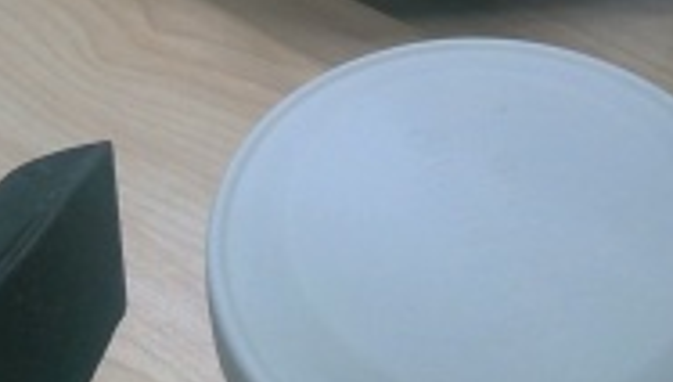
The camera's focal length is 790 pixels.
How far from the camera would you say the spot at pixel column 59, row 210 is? approx. 8.3 centimeters
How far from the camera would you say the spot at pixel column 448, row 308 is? approx. 11.1 centimeters
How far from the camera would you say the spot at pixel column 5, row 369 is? approx. 7.4 centimeters
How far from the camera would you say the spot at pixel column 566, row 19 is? approx. 38.5 centimeters
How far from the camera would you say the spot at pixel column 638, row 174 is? approx. 12.3 centimeters
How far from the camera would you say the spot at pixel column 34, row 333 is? approx. 7.9 centimeters
